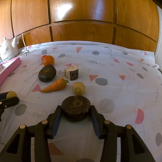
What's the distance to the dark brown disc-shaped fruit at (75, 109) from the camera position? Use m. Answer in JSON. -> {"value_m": 0.097}
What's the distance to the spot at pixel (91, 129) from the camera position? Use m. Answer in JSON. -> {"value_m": 0.091}
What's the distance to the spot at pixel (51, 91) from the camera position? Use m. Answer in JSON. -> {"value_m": 0.148}
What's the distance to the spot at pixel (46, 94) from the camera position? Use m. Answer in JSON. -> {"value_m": 0.140}
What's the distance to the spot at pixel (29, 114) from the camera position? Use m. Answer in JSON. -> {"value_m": 0.101}
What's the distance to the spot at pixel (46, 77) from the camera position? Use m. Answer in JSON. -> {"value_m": 0.160}
